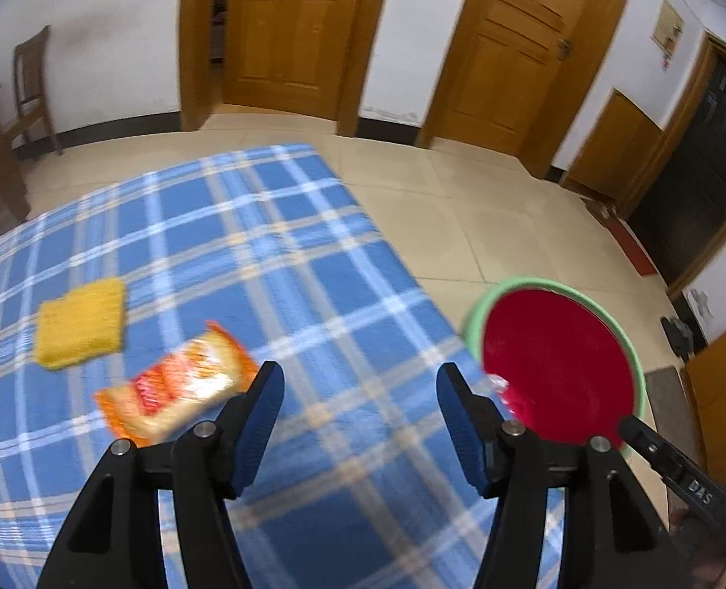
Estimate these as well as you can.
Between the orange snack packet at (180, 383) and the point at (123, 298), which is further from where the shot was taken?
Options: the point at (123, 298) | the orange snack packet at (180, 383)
the point at (123, 298)
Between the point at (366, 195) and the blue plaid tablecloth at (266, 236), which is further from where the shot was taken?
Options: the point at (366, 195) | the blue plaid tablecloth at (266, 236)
the point at (366, 195)
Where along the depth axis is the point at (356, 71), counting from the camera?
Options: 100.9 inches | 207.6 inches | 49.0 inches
49.0 inches
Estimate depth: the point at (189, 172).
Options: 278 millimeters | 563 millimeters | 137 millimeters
278 millimeters
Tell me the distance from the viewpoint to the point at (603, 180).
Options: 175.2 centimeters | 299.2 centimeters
175.2 centimeters
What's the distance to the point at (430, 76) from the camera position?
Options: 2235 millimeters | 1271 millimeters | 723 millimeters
1271 millimeters
